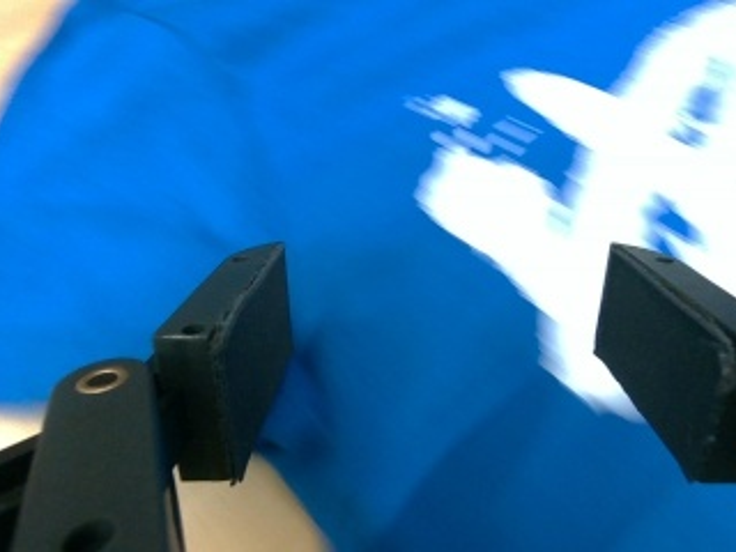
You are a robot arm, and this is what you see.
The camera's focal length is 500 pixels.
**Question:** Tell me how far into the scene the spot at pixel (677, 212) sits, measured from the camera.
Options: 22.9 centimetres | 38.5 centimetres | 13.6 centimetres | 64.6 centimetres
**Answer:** 13.6 centimetres

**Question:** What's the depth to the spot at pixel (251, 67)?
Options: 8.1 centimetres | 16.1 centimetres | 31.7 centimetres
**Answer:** 16.1 centimetres

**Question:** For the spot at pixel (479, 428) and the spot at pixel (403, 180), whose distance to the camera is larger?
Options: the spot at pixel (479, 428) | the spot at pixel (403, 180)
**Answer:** the spot at pixel (403, 180)

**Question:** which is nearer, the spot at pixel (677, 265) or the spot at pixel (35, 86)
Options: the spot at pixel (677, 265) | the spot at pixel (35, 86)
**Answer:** the spot at pixel (677, 265)

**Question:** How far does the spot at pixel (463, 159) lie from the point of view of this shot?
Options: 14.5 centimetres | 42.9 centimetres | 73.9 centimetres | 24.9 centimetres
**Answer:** 14.5 centimetres

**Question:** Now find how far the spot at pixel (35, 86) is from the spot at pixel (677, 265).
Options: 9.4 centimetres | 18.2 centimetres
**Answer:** 18.2 centimetres

